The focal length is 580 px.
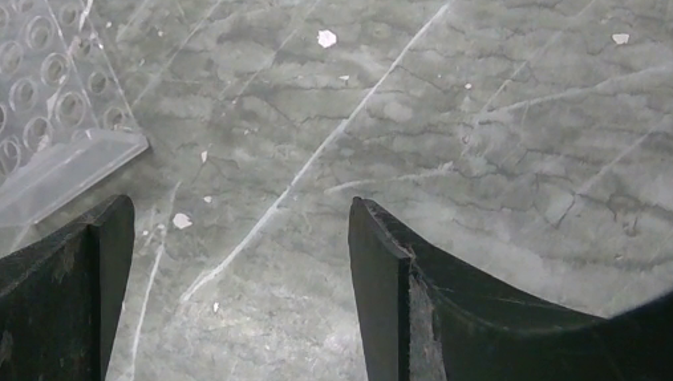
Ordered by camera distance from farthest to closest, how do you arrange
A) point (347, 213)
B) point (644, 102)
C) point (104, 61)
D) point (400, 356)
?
point (104, 61)
point (347, 213)
point (644, 102)
point (400, 356)

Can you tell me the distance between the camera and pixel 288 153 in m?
0.222

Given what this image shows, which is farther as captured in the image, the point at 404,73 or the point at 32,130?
the point at 32,130

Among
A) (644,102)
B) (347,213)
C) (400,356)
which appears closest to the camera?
(400,356)

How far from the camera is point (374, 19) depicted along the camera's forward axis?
0.213 metres

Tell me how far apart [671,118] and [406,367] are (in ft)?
0.444

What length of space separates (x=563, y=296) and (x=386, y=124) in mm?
80

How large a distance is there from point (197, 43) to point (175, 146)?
1.75 inches

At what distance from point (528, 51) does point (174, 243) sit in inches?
6.02

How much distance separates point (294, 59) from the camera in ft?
0.726

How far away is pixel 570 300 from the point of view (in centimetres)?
19.6

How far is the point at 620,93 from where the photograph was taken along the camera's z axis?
0.629 ft

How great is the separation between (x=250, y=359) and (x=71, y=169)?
0.115 m

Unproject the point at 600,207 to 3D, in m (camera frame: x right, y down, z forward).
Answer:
(0.082, 0.005, 0.193)

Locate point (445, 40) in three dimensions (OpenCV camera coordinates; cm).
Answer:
(3.8, -5.3, 20.6)

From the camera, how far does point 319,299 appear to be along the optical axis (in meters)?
0.219

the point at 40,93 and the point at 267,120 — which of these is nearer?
the point at 267,120

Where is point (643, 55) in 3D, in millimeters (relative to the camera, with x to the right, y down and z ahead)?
(95, -43, 190)

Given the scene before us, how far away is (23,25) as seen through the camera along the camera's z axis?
25.9cm

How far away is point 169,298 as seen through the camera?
236 millimetres

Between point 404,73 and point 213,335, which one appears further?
point 213,335

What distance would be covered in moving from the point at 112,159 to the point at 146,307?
6.5 cm

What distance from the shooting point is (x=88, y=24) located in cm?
24.8
